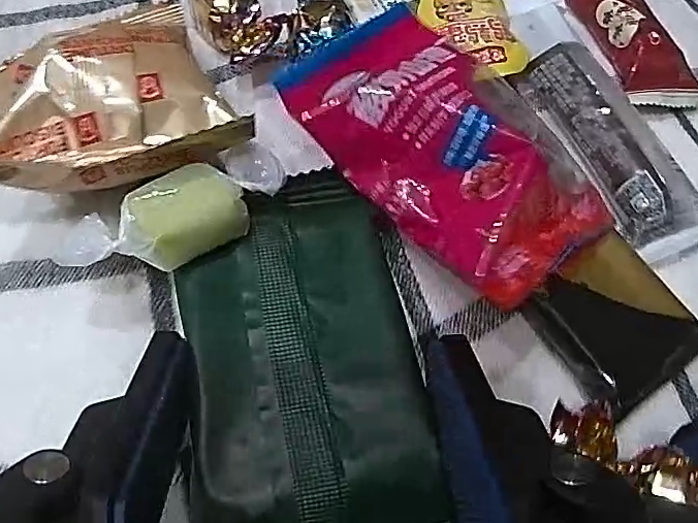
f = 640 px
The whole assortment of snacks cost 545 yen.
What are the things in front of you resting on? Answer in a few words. A white cloth with dark stripes
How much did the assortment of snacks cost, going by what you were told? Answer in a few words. 545 yen
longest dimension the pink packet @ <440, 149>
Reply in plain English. The true length of the pink packet @ <440, 149>, not its pixel size, is 72 millimeters.
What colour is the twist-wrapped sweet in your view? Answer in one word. Green
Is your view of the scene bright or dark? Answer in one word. Bright
